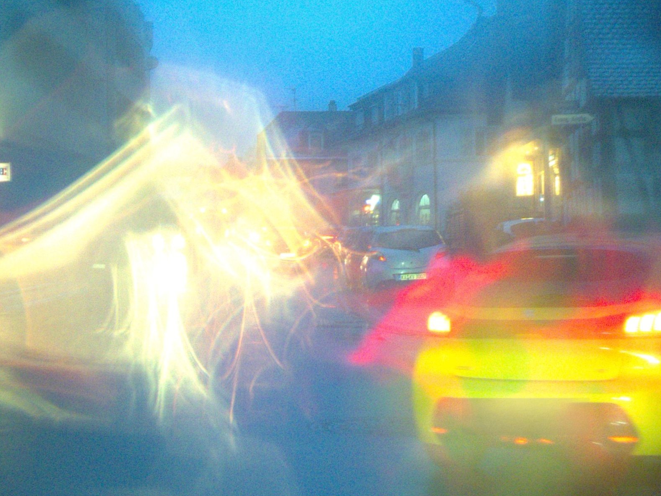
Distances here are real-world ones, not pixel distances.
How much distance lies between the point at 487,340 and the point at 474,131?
68788mm

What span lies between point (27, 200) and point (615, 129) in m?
24.7

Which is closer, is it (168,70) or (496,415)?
(496,415)

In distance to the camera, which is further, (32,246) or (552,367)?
(32,246)

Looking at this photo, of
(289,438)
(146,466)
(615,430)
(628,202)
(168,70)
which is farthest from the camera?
(168,70)

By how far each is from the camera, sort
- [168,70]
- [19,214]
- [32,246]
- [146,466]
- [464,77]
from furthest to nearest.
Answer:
[464,77]
[168,70]
[32,246]
[19,214]
[146,466]

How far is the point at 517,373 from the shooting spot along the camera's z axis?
25.1 ft

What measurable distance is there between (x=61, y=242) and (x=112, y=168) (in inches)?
135

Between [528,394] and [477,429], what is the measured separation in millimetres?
329

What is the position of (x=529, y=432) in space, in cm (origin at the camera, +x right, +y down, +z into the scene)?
(105, 96, 755)

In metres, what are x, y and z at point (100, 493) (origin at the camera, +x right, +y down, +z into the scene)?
(-1.30, 1.38, 8.13)

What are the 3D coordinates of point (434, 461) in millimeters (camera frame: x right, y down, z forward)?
(567, 1158, 7867)

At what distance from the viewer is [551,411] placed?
24.6 ft

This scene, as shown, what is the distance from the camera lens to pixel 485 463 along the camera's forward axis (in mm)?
7684

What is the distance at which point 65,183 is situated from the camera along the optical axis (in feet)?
169

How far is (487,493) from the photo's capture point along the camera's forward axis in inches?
299

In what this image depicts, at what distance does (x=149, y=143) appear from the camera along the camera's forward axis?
2506 inches

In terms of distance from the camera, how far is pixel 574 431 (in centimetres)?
746

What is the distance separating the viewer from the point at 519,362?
300 inches

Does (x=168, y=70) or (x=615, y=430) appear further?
(x=168, y=70)

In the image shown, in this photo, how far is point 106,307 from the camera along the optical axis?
45.4m

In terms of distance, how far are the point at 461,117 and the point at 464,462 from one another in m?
68.9

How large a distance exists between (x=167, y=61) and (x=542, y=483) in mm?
57633
